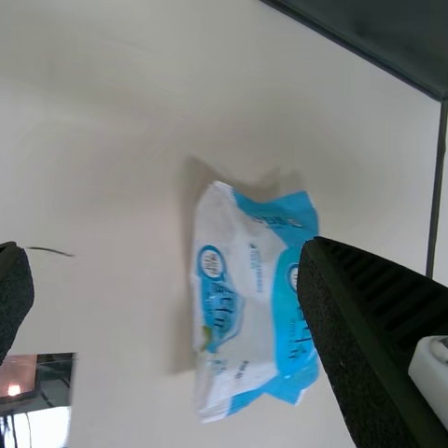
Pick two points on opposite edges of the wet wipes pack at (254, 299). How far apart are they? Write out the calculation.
Actual span ≈ 11.9 cm
Opposite edges: (254, 202), (254, 399)
Span in the image = 399 − 202 = 197 px
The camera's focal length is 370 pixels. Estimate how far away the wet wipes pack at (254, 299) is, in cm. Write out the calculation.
Distance = focal length × actual span / span in the image = 370 × 11.9 / 197 = 22.4 cm
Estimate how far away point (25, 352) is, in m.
0.188
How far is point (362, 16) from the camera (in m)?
0.281
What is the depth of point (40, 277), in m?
0.190
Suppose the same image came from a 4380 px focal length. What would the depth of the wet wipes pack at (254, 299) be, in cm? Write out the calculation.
Distance = focal length × actual span / span in the image = 4380 × 11.9 / 197 = 264.6 cm
